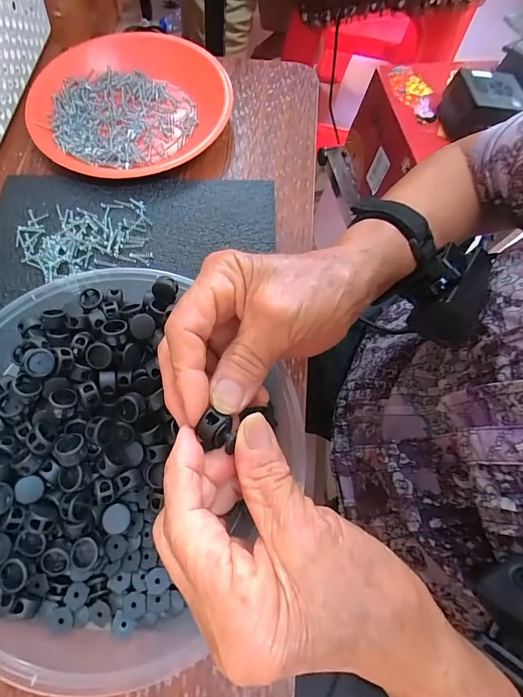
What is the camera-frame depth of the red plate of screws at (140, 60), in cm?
37.8
